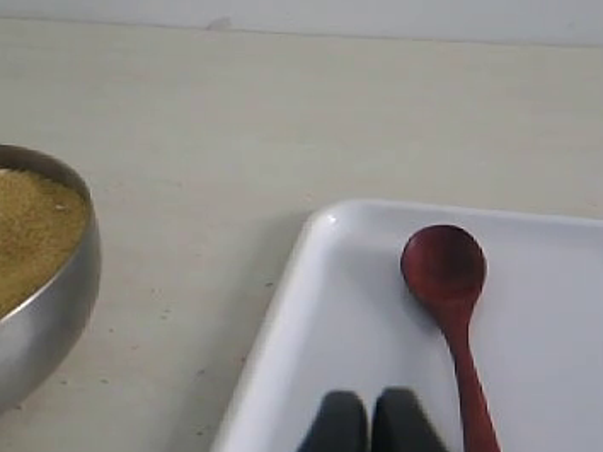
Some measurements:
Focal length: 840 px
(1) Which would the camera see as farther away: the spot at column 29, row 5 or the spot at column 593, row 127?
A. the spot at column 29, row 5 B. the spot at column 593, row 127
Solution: A.
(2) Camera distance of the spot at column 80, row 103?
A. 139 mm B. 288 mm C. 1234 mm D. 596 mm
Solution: D.
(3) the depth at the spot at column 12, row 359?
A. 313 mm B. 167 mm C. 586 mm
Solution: A.
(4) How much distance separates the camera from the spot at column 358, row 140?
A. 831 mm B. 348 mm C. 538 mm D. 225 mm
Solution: C.
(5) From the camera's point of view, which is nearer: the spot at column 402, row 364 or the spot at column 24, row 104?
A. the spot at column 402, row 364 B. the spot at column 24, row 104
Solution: A.
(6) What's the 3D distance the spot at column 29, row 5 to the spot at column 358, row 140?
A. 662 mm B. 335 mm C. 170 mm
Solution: B.
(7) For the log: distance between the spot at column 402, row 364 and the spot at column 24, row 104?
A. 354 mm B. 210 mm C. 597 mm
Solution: A.
